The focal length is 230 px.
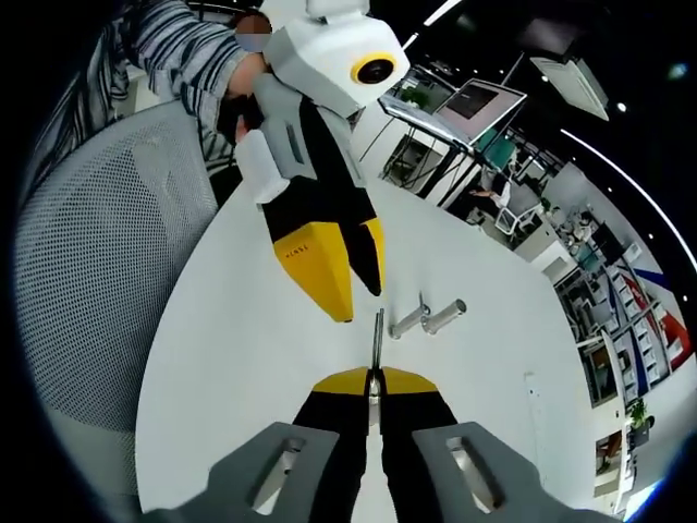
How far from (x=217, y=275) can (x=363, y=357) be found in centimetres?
18.1

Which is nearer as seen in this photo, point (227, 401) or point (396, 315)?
point (227, 401)

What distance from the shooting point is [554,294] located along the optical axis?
73.7 centimetres

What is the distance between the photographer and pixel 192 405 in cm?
12.6

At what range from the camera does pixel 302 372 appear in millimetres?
196

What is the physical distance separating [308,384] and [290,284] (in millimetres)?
110

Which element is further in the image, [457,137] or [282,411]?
[457,137]

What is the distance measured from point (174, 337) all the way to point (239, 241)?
0.455 ft

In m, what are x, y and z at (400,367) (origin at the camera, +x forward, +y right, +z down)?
(0.245, 0.043, 0.116)

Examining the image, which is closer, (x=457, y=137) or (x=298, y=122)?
(x=298, y=122)

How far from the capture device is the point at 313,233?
91 mm

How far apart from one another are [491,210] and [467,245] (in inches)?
76.75

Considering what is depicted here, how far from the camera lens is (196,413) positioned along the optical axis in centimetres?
12.4

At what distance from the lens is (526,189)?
1913 millimetres

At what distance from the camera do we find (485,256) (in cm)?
54.2

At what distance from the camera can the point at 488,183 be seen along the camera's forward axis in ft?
6.662

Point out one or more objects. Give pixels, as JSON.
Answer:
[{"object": "cotter pin", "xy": [377, 332]}]

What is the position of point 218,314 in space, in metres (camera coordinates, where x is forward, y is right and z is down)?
(0.189, -0.140, 0.047)
